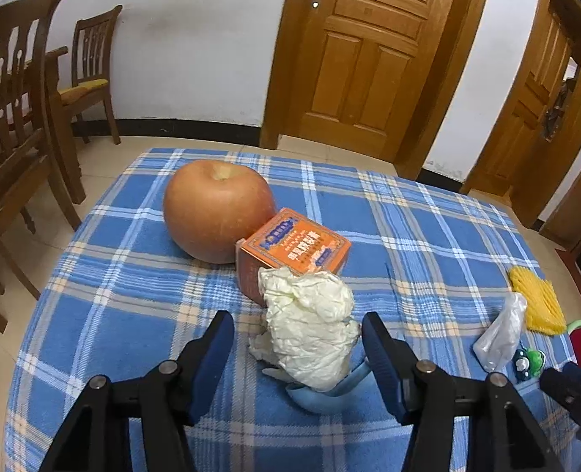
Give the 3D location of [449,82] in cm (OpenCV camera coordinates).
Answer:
(83.3, -83.8, 101.5)

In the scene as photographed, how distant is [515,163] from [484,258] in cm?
231.0

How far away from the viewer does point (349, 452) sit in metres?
0.10

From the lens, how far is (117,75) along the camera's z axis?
110.0cm

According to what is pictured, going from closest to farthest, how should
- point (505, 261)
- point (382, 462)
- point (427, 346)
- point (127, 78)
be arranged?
1. point (382, 462)
2. point (427, 346)
3. point (505, 261)
4. point (127, 78)

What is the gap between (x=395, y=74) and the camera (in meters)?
1.24

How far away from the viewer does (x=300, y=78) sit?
135.2 centimetres

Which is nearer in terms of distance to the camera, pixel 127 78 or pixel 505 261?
pixel 505 261

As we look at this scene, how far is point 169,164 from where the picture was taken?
25.7cm

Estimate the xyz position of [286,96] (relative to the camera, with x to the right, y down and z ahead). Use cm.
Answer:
(-3.0, -83.5, 139.4)

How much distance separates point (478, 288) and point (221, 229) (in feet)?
0.74

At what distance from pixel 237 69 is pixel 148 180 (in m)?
1.23

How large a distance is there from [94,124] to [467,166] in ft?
8.33

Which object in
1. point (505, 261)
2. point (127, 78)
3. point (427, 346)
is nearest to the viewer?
point (427, 346)

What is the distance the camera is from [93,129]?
4.432 ft

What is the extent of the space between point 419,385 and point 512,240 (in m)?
0.34

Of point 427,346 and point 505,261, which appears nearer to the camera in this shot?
point 427,346

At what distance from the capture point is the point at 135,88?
1.19 m

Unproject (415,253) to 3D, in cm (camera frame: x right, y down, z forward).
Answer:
(11.1, 1.5, 21.3)

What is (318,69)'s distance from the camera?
4.260ft

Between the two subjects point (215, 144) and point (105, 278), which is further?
point (215, 144)

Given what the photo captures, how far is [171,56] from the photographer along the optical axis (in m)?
1.07

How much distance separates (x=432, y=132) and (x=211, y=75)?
4.152ft
